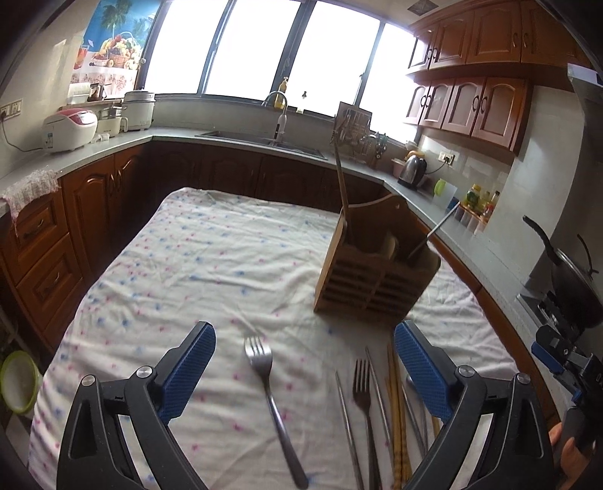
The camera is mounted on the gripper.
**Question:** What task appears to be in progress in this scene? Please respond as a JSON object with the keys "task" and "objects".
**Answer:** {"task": "sorting utensils into a holder", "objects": ["forks", "chopsticks", "utensil holder"]}

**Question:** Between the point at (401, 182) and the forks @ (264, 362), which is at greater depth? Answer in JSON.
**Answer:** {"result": "point at (401, 182)"}

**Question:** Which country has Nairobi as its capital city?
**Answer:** Nairobi is the capital city of Kenya.

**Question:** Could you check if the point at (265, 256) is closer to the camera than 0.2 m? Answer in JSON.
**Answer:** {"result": false}

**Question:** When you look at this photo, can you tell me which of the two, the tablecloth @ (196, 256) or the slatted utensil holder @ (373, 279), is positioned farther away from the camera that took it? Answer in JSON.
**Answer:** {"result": "tablecloth"}

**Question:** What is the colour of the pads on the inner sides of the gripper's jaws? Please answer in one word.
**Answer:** Blue

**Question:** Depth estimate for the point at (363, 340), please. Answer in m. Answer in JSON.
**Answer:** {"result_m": 0.348}

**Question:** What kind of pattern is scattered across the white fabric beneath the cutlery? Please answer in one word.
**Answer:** Spots

